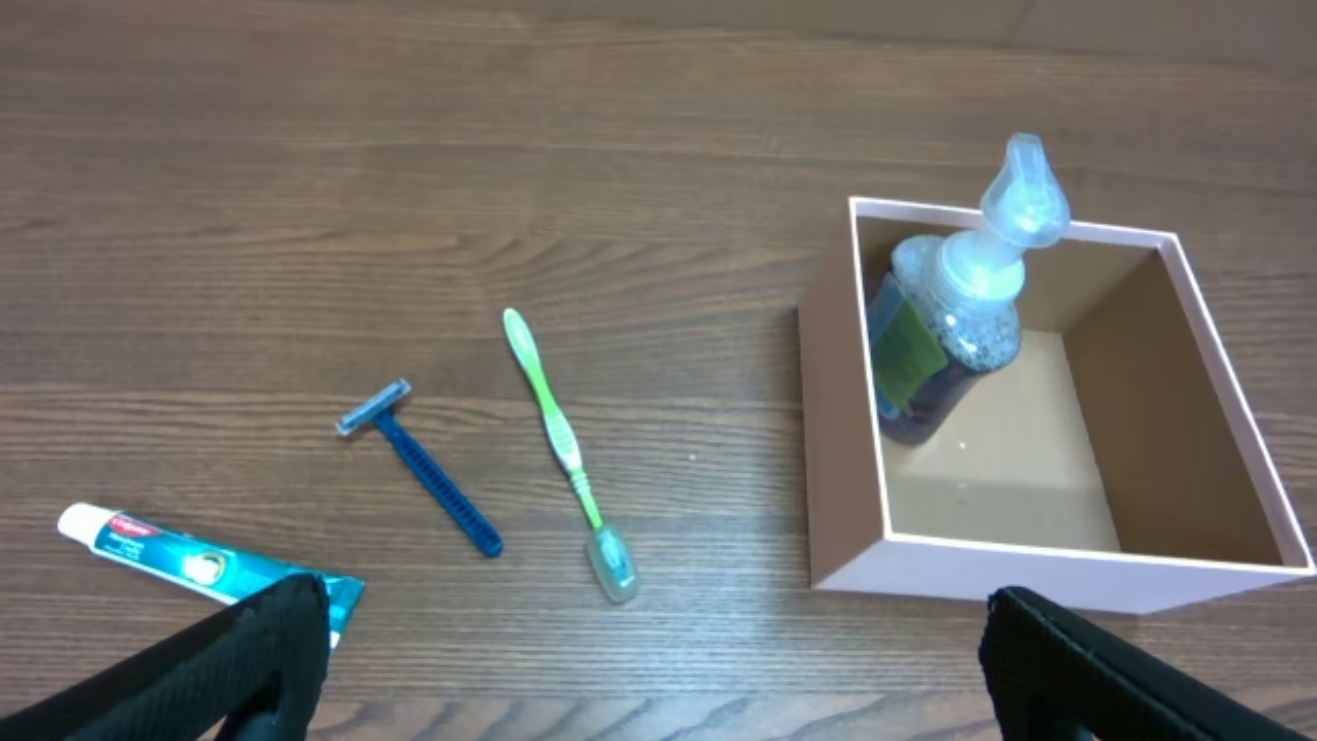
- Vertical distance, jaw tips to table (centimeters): 26
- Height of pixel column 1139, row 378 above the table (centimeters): 5
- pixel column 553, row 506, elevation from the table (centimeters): 0
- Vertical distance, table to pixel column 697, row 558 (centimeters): 0
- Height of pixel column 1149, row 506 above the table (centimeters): 3
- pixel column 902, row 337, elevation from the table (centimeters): 8
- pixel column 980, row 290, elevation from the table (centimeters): 12
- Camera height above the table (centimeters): 36
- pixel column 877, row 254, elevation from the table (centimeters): 7
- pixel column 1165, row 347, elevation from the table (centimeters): 7
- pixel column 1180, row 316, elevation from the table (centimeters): 9
